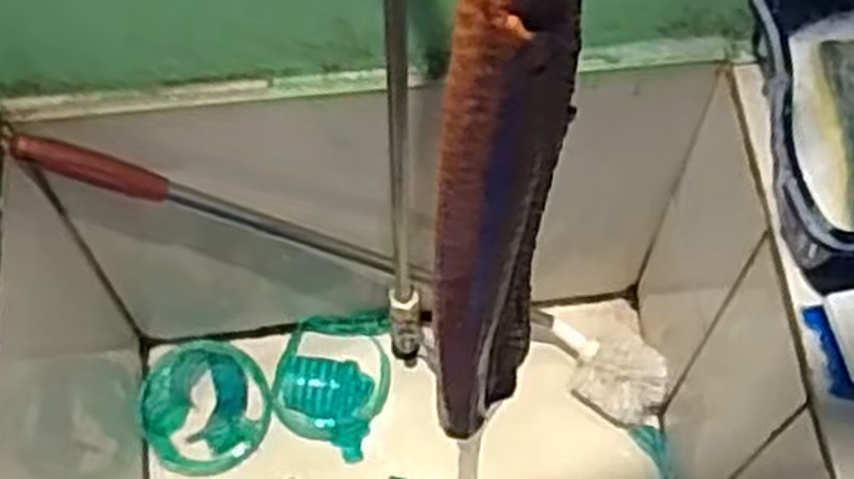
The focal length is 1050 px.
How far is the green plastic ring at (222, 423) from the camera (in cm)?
98.2
